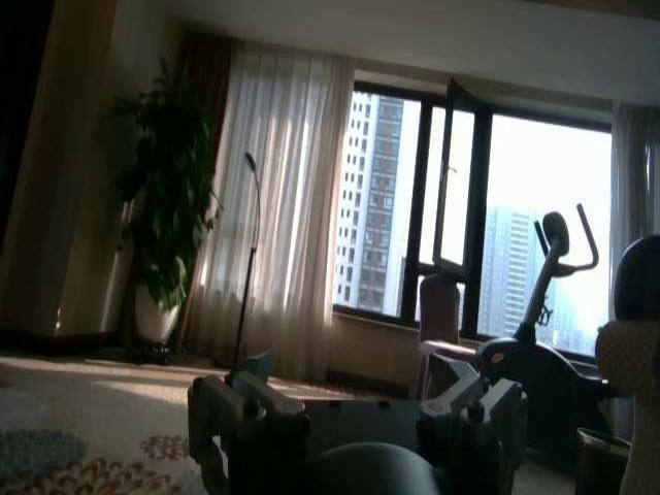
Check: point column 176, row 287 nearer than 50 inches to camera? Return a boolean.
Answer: False
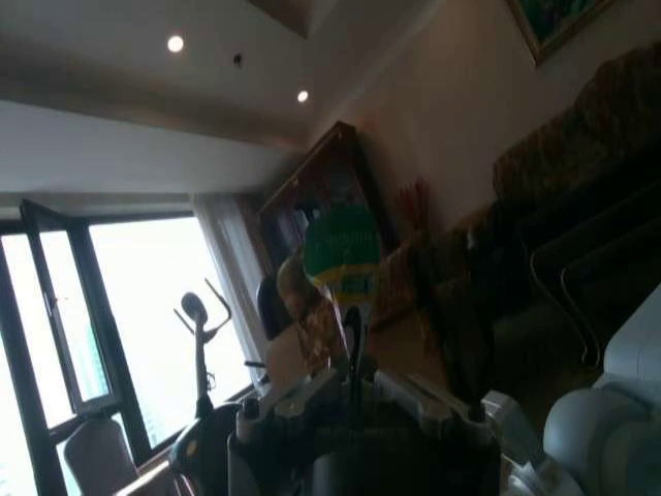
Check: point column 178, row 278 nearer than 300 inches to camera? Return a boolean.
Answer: True
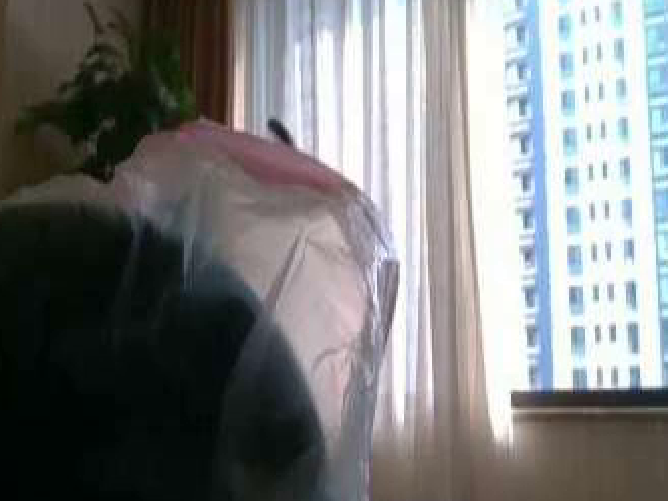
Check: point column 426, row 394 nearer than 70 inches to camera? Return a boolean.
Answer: False
